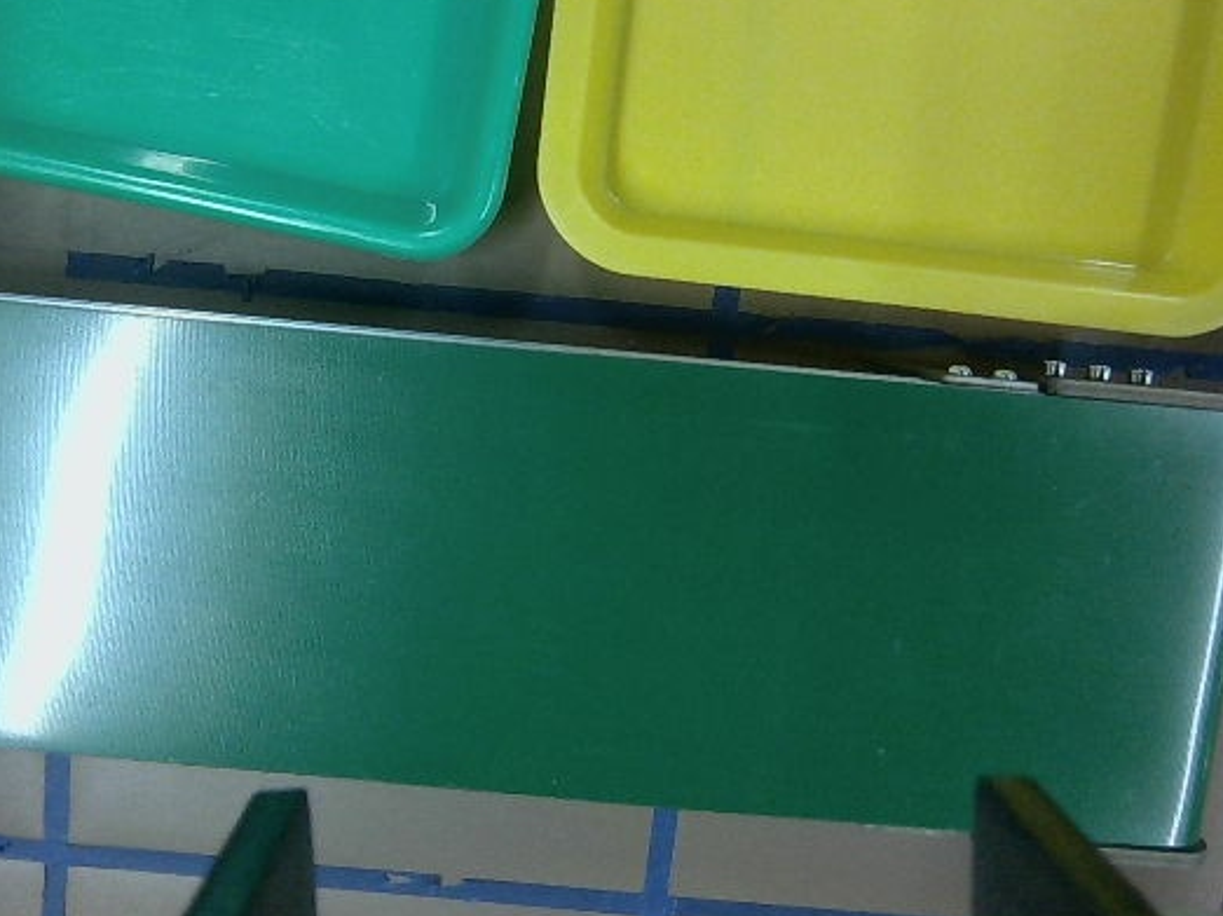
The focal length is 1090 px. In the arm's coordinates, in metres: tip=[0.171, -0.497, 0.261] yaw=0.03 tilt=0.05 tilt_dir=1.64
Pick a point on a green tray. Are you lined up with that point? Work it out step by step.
Green tray: pixel (251, 38)
Where the gripper would land: (595, 554)
Error right in the image ≈ -0.119 m
Error up in the image ≈ 0.182 m
Image right, in the arm's axes = (cos(yaw), sin(yaw)) = (cos(0.03), sin(0.03)) = (1.000, 0.030)
Image up, in the arm's axes = (-sin(yaw), cos(yaw)) = (-0.030, 1.000)
Move = error right × image right + error up × image up = -0.119 × (1.000, 0.030) + 0.182 × (-0.030, 1.000) = (-0.124, 0.178) m
Goal = tip + move = (0.171, -0.497) + (-0.124, 0.178) = (0.047, -0.319) m
Distance to move = √((-0.124)² + 0.178²) = 0.217 m
Lined up (within 0.02 m)? 0.217 ≥ 0.02, so no
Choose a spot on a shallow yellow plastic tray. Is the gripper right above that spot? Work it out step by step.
Shallow yellow plastic tray: pixel (943, 80)
Where the gripper would land: (595, 554)
Error right in the image ≈ 0.131 m
Error up in the image ≈ 0.160 m
Image right, in the arm's axes = (cos(yaw), sin(yaw)) = (cos(0.03), sin(0.03)) = (1.000, 0.030)
Image up, in the arm's axes = (-sin(yaw), cos(yaw)) = (-0.030, 1.000)
Move = error right × image right + error up × image up = 0.131 × (1.000, 0.030) + 0.160 × (-0.030, 1.000) = (0.126, 0.164) m
Goal = tip + move = (0.171, -0.497) + (0.126, 0.164) = (0.297, -0.333) m
Distance to move = √(0.126² + 0.164²) = 0.207 m
Lined up (within 0.02 m)? 0.207 ≥ 0.02, so no
